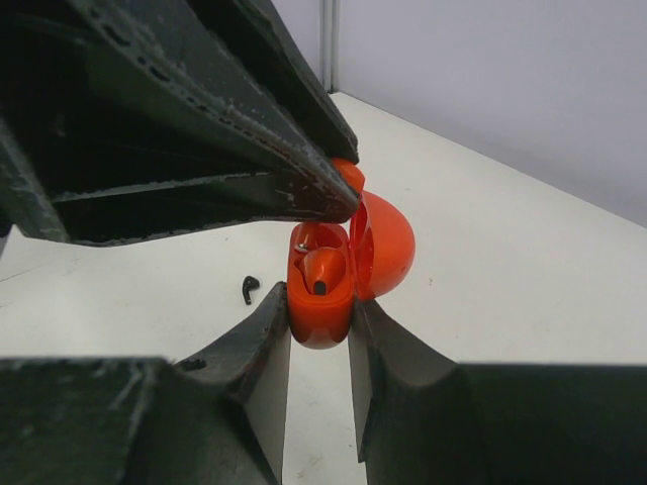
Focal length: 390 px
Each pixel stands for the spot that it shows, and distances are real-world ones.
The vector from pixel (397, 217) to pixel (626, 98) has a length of 51.6 centimetres.
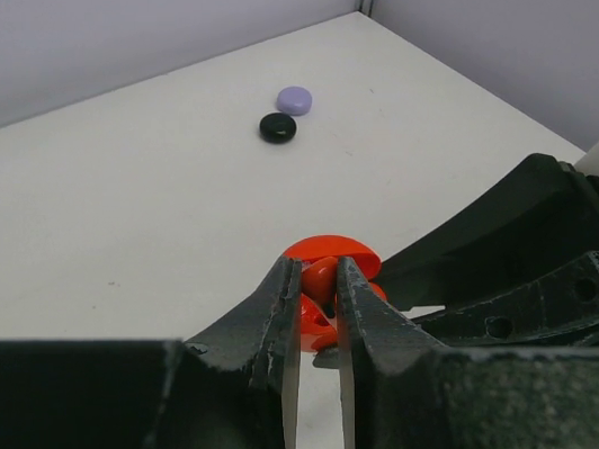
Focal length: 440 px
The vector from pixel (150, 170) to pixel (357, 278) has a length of 46.3 centimetres.
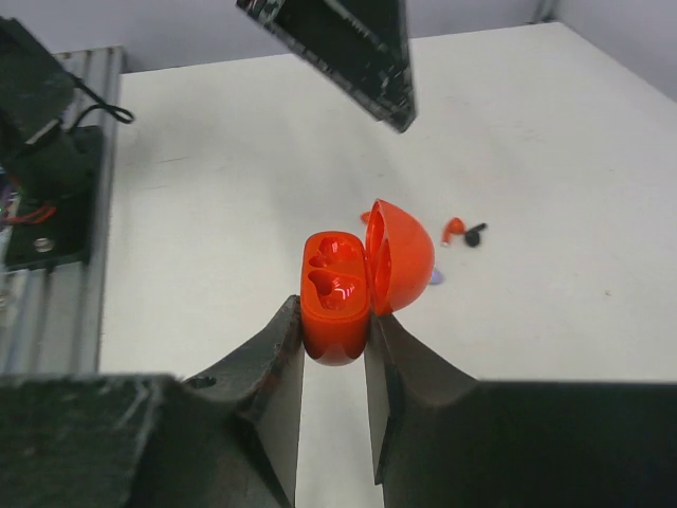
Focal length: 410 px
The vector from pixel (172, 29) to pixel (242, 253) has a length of 43.8 centimetres.
